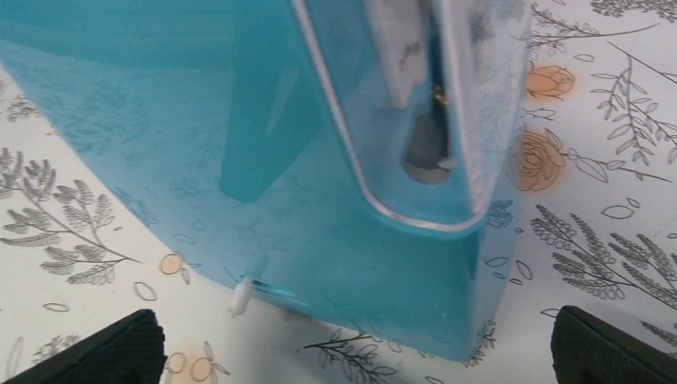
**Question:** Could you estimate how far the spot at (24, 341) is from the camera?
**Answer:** Its depth is about 13.8 cm.

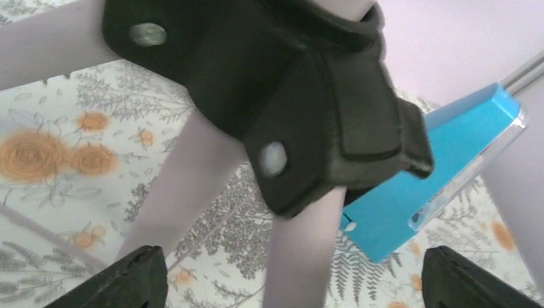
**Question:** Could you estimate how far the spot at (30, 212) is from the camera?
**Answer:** Its depth is about 25.4 cm.

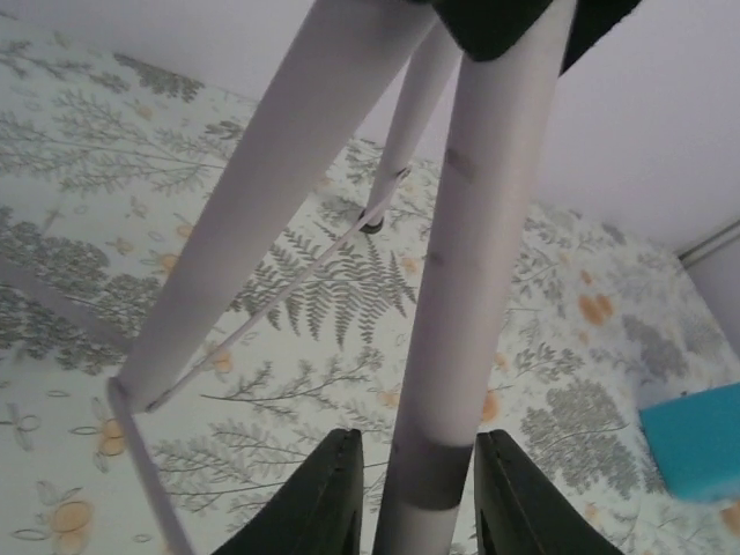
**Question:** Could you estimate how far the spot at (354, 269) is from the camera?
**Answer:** Its depth is about 36.6 cm.

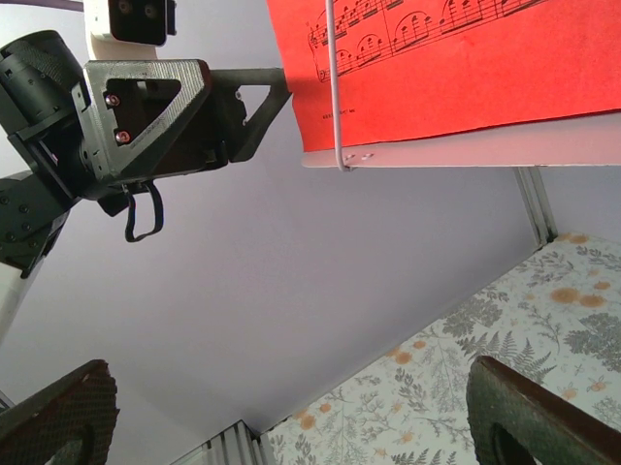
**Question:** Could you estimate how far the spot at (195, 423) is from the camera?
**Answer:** Its depth is about 76.4 cm.

